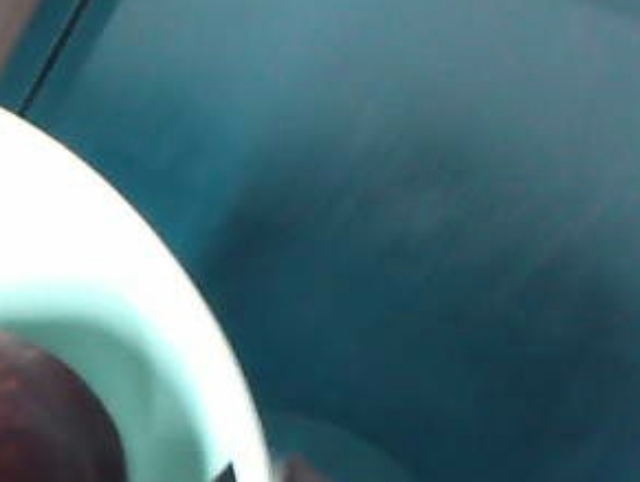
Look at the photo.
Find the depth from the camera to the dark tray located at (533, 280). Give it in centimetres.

25.1 cm.

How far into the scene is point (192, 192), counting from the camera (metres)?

0.275 m.

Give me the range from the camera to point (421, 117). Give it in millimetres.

268 mm.

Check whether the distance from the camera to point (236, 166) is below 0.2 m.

No.

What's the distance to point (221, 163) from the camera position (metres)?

0.275 m.

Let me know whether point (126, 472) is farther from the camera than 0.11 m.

Yes.

